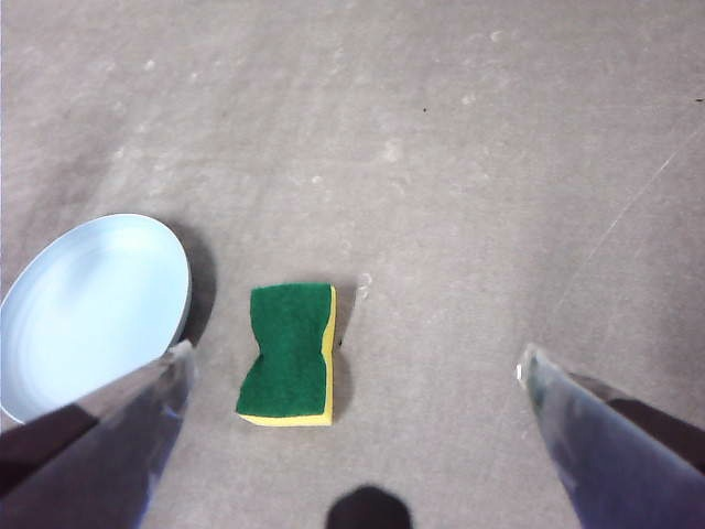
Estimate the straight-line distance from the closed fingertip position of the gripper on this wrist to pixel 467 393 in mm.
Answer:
235

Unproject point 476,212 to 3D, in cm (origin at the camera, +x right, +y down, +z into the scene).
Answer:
(9.5, -4.2, 40.9)

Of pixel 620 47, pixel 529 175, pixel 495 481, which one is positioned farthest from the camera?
pixel 620 47

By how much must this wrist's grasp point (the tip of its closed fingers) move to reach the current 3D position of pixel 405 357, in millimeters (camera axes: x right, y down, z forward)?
(33, 45, 236)

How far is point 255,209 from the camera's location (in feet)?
1.55

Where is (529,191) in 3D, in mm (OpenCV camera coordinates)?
(137, -58, 405)

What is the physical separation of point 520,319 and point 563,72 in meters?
0.24

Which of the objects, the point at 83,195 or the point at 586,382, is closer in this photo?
the point at 586,382

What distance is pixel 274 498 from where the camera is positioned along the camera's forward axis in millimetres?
349

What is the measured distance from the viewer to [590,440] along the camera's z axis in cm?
10.3

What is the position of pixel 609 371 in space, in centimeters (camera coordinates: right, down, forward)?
(16.4, 7.2, 32.9)

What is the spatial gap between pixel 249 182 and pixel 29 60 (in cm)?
47.6

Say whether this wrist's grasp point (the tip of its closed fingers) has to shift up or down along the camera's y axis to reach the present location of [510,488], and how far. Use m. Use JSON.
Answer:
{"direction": "down", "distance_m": 0.116}

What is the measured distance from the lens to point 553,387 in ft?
0.38

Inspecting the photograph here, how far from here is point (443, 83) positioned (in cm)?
48.3

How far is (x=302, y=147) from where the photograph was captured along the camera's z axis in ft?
1.62

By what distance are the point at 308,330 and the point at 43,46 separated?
0.65m

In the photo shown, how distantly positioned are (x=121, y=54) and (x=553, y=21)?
0.53 metres

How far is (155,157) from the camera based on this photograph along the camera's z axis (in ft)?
1.78

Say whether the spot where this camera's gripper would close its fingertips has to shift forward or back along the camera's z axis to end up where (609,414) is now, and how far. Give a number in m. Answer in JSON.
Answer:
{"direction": "back", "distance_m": 0.037}

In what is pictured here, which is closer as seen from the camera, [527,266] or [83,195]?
[527,266]

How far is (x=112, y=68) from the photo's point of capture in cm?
64.2

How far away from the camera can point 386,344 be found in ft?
1.24

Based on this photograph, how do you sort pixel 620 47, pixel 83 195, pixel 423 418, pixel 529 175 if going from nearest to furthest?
pixel 423 418
pixel 529 175
pixel 620 47
pixel 83 195

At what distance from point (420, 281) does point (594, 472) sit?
11.56 inches

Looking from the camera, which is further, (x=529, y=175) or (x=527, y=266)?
(x=529, y=175)

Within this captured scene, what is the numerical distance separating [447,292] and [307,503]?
0.18 m
